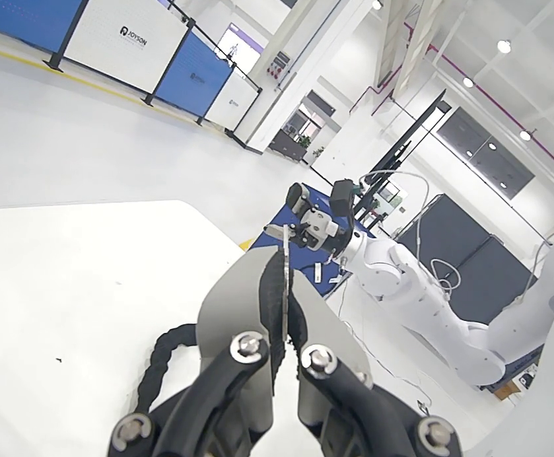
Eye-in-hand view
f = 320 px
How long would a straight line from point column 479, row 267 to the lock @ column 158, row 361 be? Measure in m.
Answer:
My estimate is 4.281 m.
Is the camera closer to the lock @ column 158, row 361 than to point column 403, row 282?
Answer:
Yes
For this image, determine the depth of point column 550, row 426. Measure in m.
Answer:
I'd say 0.301 m.
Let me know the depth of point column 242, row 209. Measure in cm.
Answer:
It's about 352.5 cm away.
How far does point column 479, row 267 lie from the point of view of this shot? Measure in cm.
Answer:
374.3 cm or so.
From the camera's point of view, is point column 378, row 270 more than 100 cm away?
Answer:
No
